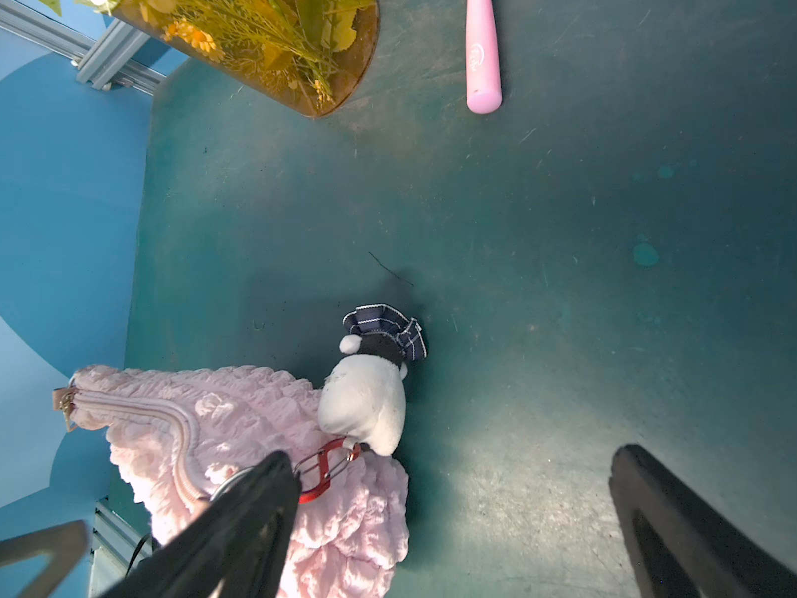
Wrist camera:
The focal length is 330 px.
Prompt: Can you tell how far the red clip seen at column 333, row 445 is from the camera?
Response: 204 mm.

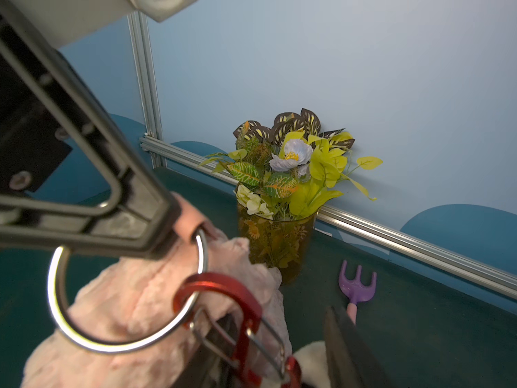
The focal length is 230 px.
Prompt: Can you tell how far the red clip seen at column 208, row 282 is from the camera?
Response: 81 mm.

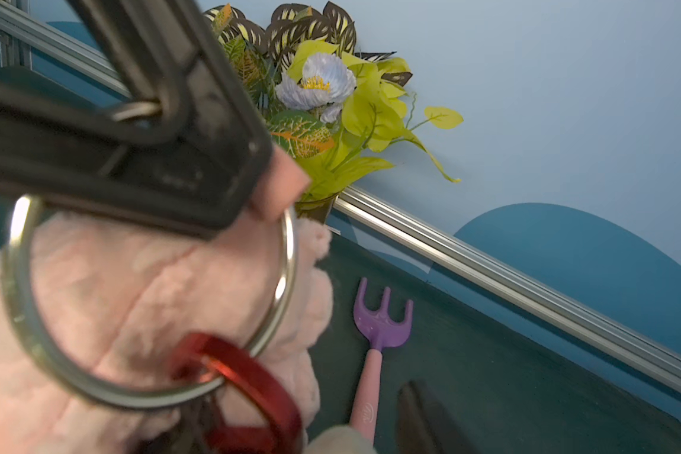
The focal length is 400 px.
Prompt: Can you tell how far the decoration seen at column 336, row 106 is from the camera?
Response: 351 mm.

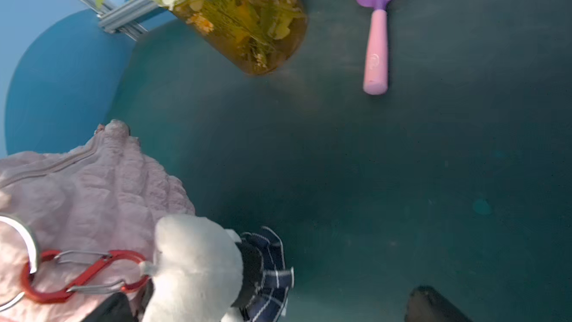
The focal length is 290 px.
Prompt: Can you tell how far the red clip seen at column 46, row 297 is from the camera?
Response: 156 mm.

